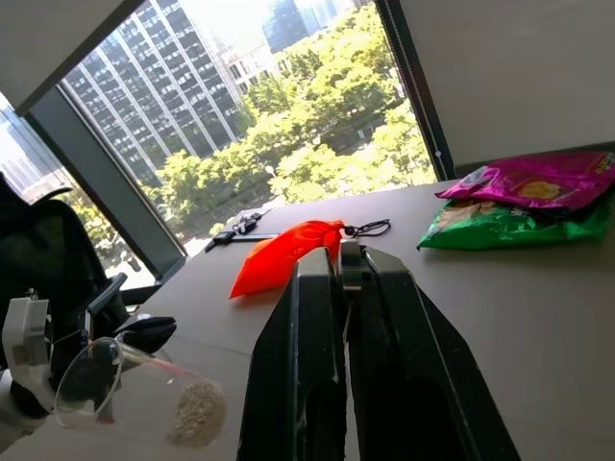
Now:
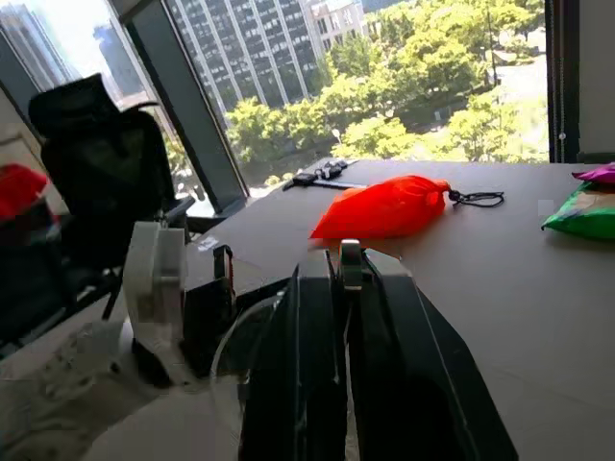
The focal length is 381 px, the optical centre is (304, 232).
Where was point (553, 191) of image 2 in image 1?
[427, 210]
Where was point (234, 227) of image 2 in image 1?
[166, 295]
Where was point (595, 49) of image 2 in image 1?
[439, 81]
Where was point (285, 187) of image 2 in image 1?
[208, 248]
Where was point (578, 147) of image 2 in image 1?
[452, 161]
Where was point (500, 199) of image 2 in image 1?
[387, 225]
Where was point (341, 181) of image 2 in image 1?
[256, 232]
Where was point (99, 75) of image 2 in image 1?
[1, 173]
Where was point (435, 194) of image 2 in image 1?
[332, 233]
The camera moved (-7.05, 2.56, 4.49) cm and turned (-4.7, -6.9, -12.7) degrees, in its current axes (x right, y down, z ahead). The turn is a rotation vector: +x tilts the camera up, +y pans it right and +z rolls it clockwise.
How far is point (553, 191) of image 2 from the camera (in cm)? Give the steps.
In image 1: (427, 210)
Lens distortion: small
Corrected for the turn = (427, 210) rotated by (4.7, 6.9, 12.7) degrees = (486, 211)
Shift in x = 486 - 553 = -67 px
Pixels from centre = 486 - 304 = 182 px
Depth = (focal length · move right - pixels from centre · move ahead) / shift = (381 · (-7.05) - 182 · 4.49) / (-67) = (-2686.05 - 817.18) / (-67) = -3503.23 / (-67) = 52.3 cm
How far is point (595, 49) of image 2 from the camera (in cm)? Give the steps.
In image 1: (439, 81)
Lens distortion: small
Corrected for the turn = (439, 81) rotated by (4.7, 6.9, 12.7) degrees = (536, 76)
Shift in x = 536 - 595 = -59 px
Pixels from centre = 536 - 304 = 232 px
Depth = (focal length · move right - pixels from centre · move ahead) / shift = (381 · (-7.05) - 232 · 4.49) / (-59) = (-2686.05 - 1041.68) / (-59) = -3727.73 / (-59) = 63.2 cm
